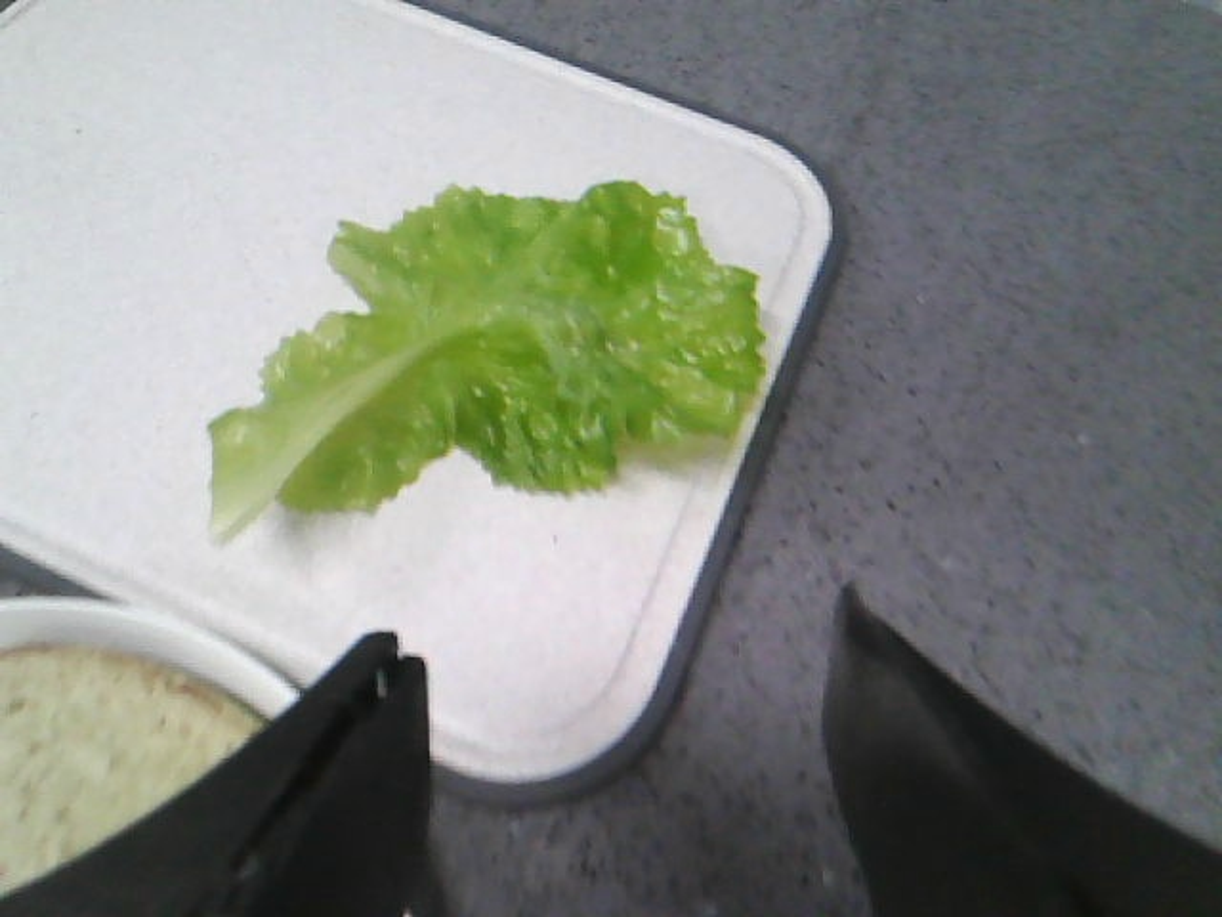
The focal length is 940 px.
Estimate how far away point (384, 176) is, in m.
0.320
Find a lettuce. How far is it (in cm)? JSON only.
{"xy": [506, 365], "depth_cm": 26.9}
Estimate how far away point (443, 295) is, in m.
0.276
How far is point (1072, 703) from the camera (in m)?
0.257
